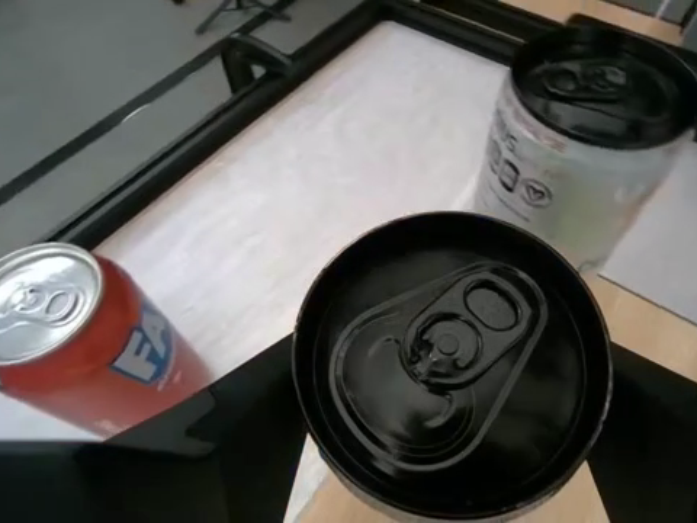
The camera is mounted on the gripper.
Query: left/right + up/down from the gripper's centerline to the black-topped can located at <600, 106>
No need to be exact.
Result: To face the black-topped can located at <600, 106> head-on, the hand should translate 50 mm to the right and 53 mm up.
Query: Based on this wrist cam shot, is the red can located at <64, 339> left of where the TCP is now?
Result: Yes
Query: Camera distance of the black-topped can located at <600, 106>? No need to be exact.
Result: Seen from the camera, the black-topped can located at <600, 106> lies at a depth of 131 mm.
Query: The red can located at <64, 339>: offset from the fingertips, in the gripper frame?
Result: The fingertips will meet the red can located at <64, 339> after a gripper-frame move of 132 mm to the left, 30 mm down and 59 mm forward.
